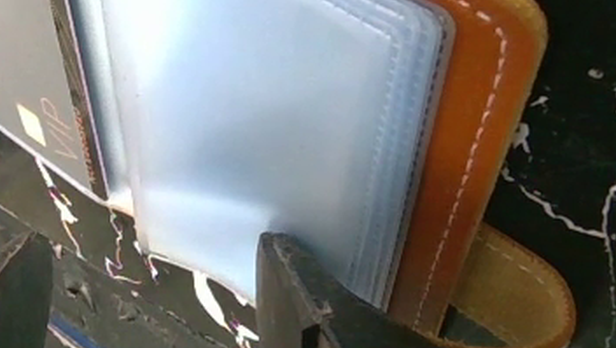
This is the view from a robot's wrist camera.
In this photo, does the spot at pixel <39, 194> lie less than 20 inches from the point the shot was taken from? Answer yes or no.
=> Yes
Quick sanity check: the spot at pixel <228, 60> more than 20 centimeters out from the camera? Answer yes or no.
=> No
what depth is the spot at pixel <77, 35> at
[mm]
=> 144
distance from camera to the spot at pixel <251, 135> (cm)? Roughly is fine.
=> 13
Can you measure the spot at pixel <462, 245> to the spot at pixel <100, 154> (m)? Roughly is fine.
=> 0.09
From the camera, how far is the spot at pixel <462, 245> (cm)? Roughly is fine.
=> 12
